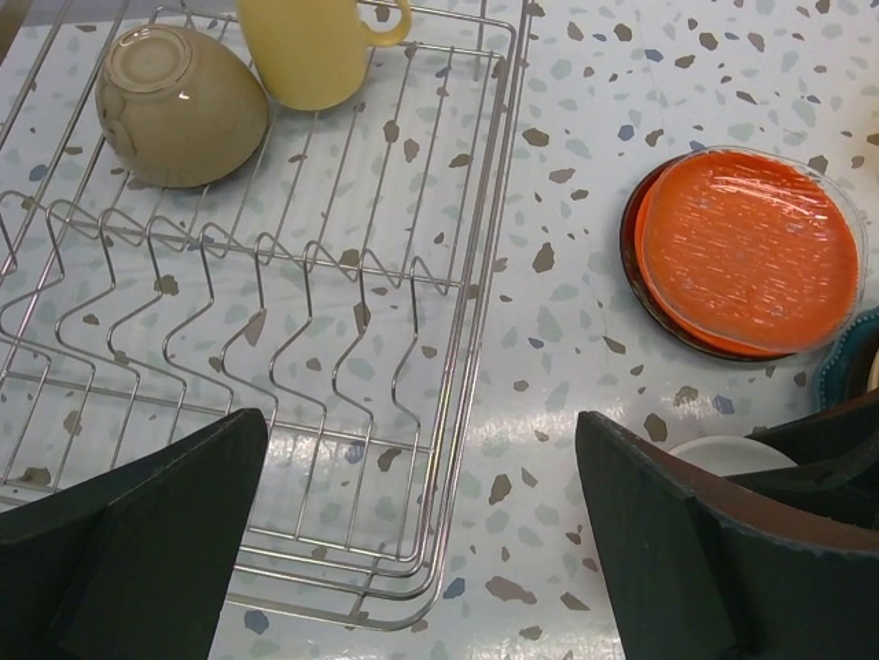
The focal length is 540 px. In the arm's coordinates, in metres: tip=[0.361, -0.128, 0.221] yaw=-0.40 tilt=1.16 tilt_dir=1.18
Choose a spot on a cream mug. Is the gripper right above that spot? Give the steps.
Cream mug: at (309, 50)
Going straight down, the gripper lands at: (435, 474)
Offset right in the picture ~ -0.081 m
Offset up in the picture ~ 0.258 m
Picture right, in the arm's axes = (cos(yaw), sin(yaw)) = (cos(-0.40), sin(-0.40)) = (0.921, -0.389)
Picture up, in the arm's axes = (-sin(yaw), cos(yaw)) = (0.389, 0.921)
Move = offset right * picture right + offset up * picture up = -0.081 * (0.921, -0.389) + 0.258 * (0.389, 0.921) = (0.026, 0.269) m
Target = tip + move = (0.361, -0.128) + (0.026, 0.269) = (0.387, 0.141) m
Length of the move = sqrt(0.026**2 + 0.269**2) = 0.270 m
Lined up (within 0.02 m)? 0.270 >= 0.02, so no
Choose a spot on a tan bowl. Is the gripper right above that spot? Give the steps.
Tan bowl: at (179, 102)
Going straight down, the gripper lands at: (435, 474)
Offset right in the picture ~ -0.158 m
Offset up in the picture ~ 0.217 m
Picture right, in the arm's axes = (cos(yaw), sin(yaw)) = (cos(-0.40), sin(-0.40)) = (0.921, -0.389)
Picture up, in the arm's axes = (-sin(yaw), cos(yaw)) = (0.389, 0.921)
Move = offset right * picture right + offset up * picture up = -0.158 * (0.921, -0.389) + 0.217 * (0.389, 0.921) = (-0.061, 0.261) m
Target = tip + move = (0.361, -0.128) + (-0.061, 0.261) = (0.300, 0.133) m
Length of the move = sqrt((-0.061)**2 + 0.261**2) = 0.268 m
Lined up (within 0.02 m)? 0.268 >= 0.02, so no
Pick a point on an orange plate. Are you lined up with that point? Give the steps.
Orange plate: at (749, 248)
Going straight down, the gripper lands at: (435, 474)
Offset right in the picture ~ 0.216 m
Offset up in the picture ~ 0.148 m
Picture right, in the arm's axes = (cos(yaw), sin(yaw)) = (cos(-0.40), sin(-0.40)) = (0.921, -0.389)
Picture up, in the arm's axes = (-sin(yaw), cos(yaw)) = (0.389, 0.921)
Move = offset right * picture right + offset up * picture up = 0.216 * (0.921, -0.389) + 0.148 * (0.389, 0.921) = (0.257, 0.052) m
Target = tip + move = (0.361, -0.128) + (0.257, 0.052) = (0.618, -0.076) m
Length of the move = sqrt(0.257**2 + 0.052**2) = 0.262 m
Lined up (within 0.02 m)? 0.262 >= 0.02, so no
